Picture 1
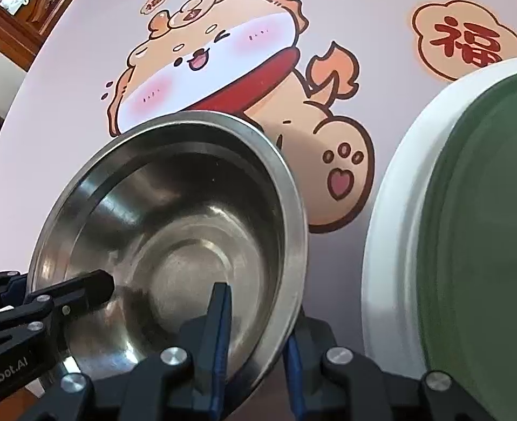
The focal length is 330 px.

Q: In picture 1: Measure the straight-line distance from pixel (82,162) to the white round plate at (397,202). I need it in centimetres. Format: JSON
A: {"estimate_cm": 24.5}
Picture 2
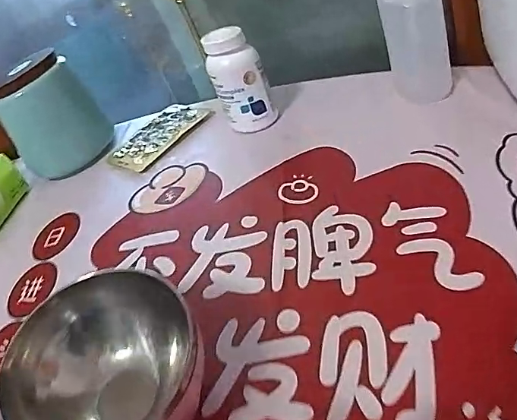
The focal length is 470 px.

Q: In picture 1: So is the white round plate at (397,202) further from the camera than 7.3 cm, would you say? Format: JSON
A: {"estimate": true}
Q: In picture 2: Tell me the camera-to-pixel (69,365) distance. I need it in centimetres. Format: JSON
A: {"estimate_cm": 24.4}
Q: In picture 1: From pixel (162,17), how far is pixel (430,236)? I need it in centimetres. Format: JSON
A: {"estimate_cm": 31.8}
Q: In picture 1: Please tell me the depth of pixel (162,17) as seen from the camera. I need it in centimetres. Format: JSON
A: {"estimate_cm": 28.7}
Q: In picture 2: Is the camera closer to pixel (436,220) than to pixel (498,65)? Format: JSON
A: {"estimate": true}
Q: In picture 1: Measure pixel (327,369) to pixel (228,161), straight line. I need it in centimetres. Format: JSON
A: {"estimate_cm": 10.2}
